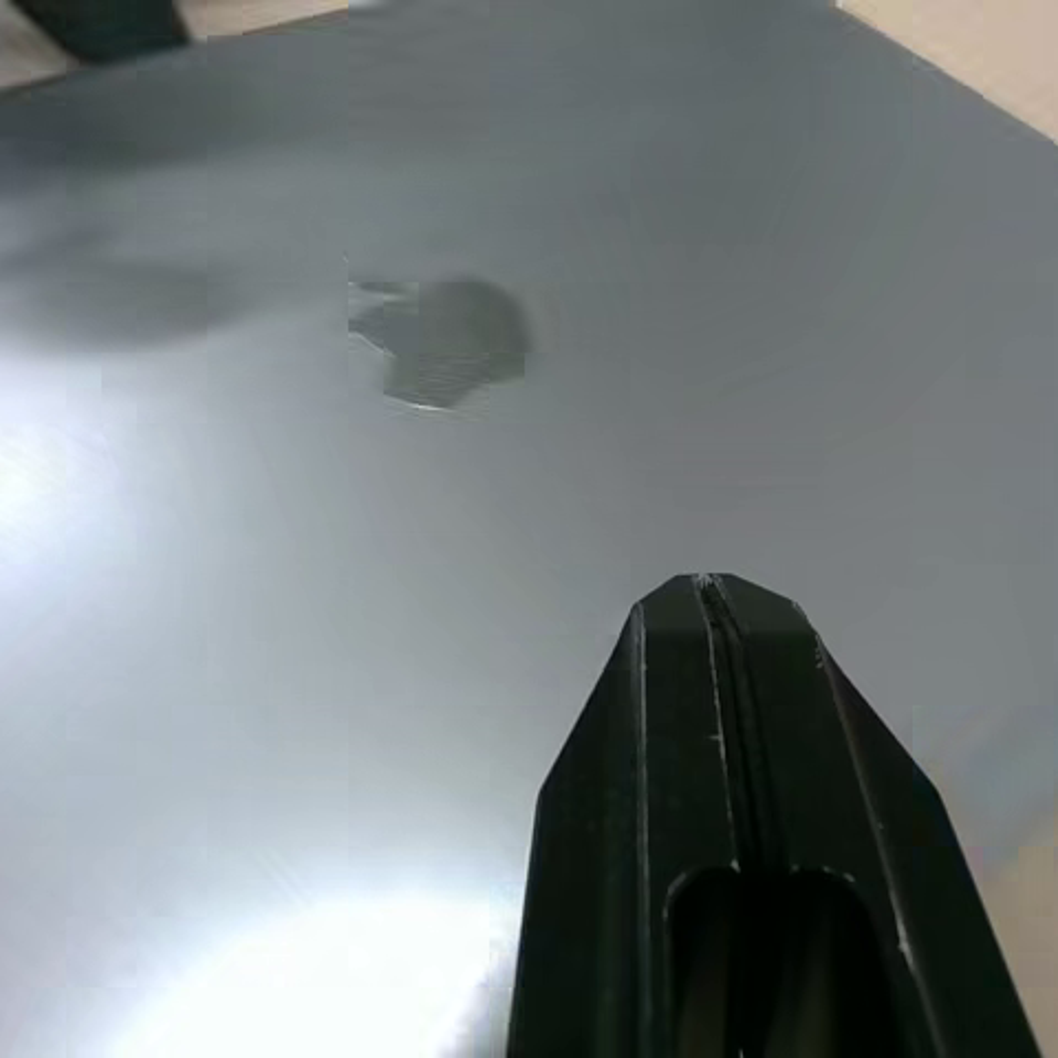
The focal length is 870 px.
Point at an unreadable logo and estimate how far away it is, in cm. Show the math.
Pixel: (437, 344)
Edge pixels: (371, 343), (530, 343)
Apparent span = 530 - 371 = 159 px
Physical span ≈ 2.7 cm
Depth = focal length * physical span / apparent span = 870 * 2.7 / 159 = 14.8 cm
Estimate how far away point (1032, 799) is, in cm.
11.2
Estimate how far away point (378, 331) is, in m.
0.151
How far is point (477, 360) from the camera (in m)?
0.149
